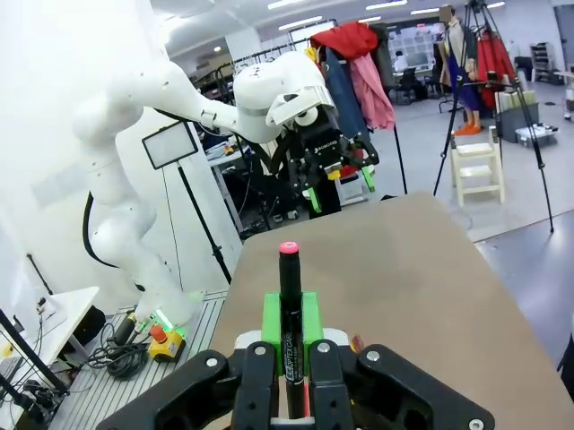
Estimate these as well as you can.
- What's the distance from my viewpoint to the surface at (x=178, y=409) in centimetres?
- 8.4 cm
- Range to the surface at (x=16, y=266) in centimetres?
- 92.9 cm
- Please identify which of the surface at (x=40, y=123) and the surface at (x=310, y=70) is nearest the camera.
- the surface at (x=310, y=70)
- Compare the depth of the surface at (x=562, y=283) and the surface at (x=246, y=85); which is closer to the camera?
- the surface at (x=246, y=85)
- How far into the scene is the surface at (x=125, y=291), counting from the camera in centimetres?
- 238.8 cm
